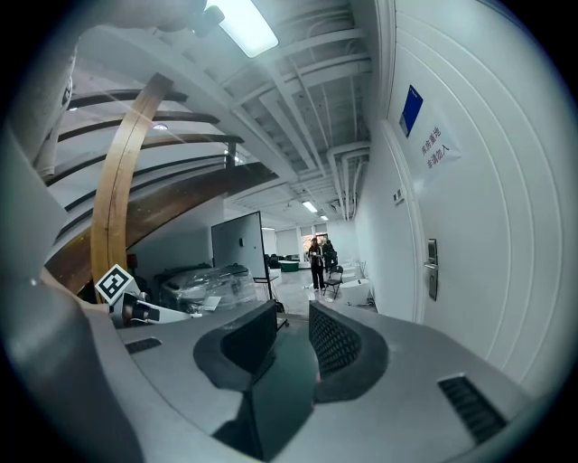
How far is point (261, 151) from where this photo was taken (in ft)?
4.854

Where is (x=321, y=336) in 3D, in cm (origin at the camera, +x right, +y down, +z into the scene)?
(2.0, 6.6, 7.6)

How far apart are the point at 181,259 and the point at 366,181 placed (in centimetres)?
317.9

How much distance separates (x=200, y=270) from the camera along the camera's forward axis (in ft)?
3.098

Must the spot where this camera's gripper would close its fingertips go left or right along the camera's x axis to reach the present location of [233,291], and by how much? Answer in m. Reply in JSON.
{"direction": "left", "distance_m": 0.438}

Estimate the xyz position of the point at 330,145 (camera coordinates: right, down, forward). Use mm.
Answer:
(488, -1106, 1463)

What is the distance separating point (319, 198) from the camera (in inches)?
145.14

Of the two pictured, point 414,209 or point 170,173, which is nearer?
point 414,209

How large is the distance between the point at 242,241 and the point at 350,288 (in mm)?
2452

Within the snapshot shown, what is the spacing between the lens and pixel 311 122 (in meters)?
1.335

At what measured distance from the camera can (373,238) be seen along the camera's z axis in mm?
2270

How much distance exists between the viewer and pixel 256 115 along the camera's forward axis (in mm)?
1171

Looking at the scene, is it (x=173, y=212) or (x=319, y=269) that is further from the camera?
(x=319, y=269)

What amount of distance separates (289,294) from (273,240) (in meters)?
2.278

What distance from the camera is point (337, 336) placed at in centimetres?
6.3

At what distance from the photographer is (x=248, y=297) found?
3.580 feet

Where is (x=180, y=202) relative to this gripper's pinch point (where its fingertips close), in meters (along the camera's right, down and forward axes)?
(-0.693, -0.262, 0.602)

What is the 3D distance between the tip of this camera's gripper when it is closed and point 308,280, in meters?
5.208

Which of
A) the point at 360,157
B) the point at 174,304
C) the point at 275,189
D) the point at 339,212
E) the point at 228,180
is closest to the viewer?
the point at 174,304

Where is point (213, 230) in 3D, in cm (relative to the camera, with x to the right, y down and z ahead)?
(-140.3, -9.2, 227.0)

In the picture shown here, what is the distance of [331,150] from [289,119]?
2.003 feet

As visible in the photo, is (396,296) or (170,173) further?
(170,173)

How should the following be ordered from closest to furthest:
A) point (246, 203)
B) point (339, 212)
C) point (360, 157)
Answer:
point (360, 157) → point (246, 203) → point (339, 212)

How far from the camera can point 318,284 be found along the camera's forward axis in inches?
160.94

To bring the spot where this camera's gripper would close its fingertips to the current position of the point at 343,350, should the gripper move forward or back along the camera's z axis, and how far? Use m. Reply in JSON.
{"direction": "back", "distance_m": 0.051}

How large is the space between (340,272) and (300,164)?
2.860 metres

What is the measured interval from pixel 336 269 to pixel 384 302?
79.83 inches
